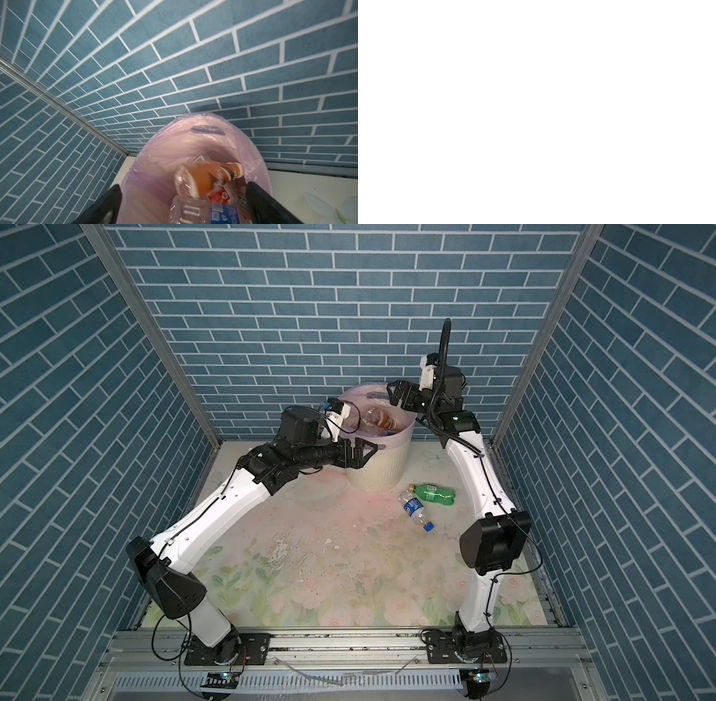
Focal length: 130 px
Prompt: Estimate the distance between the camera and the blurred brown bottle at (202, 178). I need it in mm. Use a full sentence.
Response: From the look of it, the blurred brown bottle at (202, 178) is 209 mm from the camera.

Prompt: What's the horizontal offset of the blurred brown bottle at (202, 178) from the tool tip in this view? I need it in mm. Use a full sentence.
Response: The lateral shift required before the jaws line up with the blurred brown bottle at (202, 178) is 36 mm to the right.

